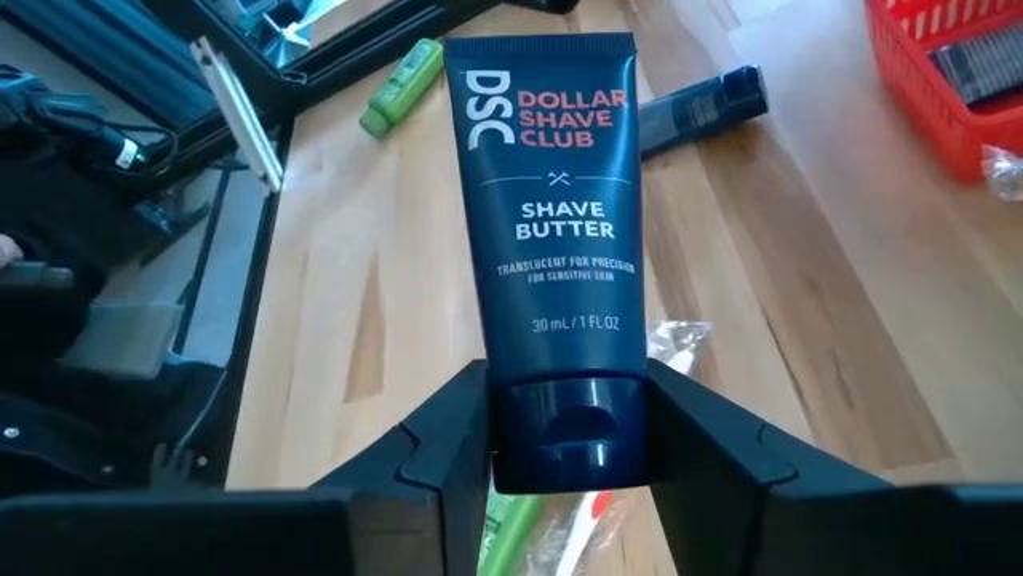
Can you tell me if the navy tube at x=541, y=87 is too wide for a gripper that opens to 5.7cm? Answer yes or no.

No.

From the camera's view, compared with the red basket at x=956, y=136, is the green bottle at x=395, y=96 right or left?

Left.

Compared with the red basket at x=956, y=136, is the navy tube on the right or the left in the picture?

Left.

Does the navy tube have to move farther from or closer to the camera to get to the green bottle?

Farther.

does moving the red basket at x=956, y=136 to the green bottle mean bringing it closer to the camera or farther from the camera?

Farther.

